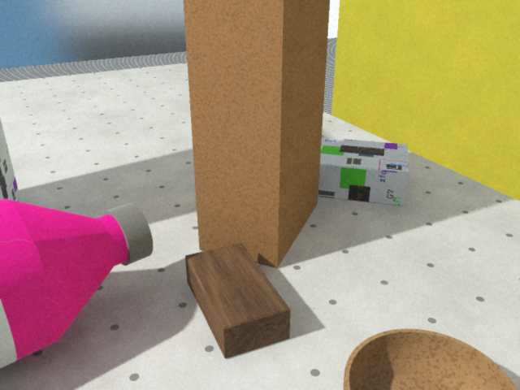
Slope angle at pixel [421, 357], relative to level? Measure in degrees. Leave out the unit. 72
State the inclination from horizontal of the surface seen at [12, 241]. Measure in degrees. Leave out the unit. 35
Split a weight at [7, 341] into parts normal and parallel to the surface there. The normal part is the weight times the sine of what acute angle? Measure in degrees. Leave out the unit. 9
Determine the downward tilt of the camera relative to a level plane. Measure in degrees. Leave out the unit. 27
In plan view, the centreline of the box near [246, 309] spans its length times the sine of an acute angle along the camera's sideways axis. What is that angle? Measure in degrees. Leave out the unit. 24
